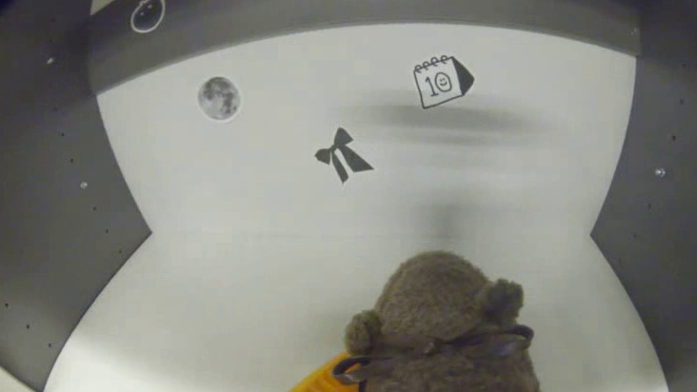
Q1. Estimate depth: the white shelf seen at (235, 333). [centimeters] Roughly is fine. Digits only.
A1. 19

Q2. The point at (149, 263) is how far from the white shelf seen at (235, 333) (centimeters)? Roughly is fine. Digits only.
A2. 16

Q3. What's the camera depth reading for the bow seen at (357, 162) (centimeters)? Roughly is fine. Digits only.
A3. 24

